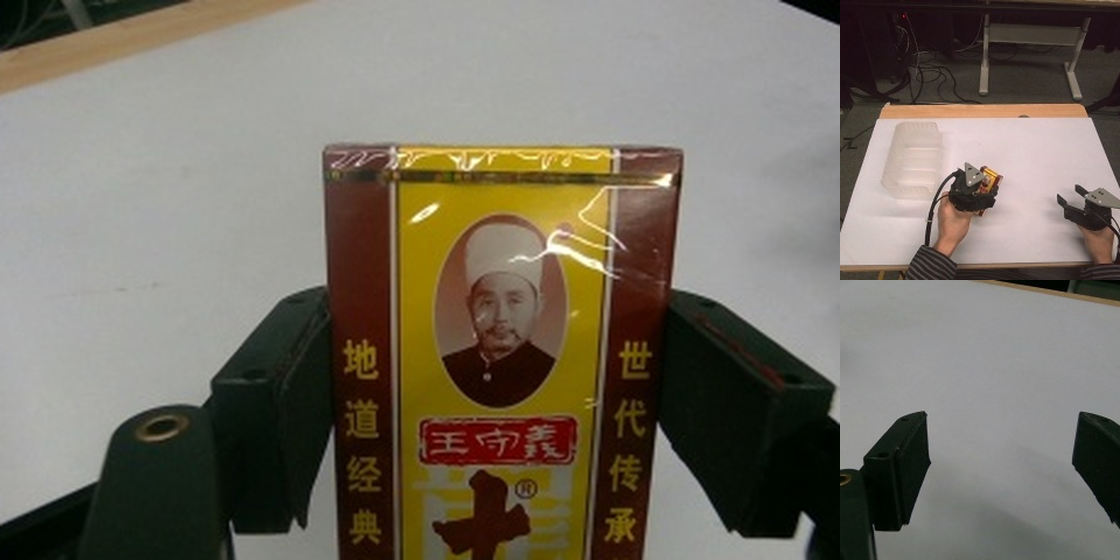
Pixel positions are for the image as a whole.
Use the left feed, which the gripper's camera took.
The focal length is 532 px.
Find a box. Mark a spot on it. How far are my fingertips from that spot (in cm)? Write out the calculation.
Where the fingertips would meet: pixel (487, 328), depth ≈ 11.4 cm
Box: pixel (499, 368), depth ≈ 8.5 cm
Ahead = object depth - fingertip depth = 8.5 - 11.4 = -2.9 cm
Right of the fingertips ≈ -0.1 cm
Down from the fingertips ≈ 0.4 cm
Straight-line distance = √(ahead² + right² + down²) = √((-2.9)² + (-0.1)² + 0.4²) = 2.9 cm
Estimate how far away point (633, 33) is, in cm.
35.3
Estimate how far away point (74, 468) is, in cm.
17.5
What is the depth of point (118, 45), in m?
0.35
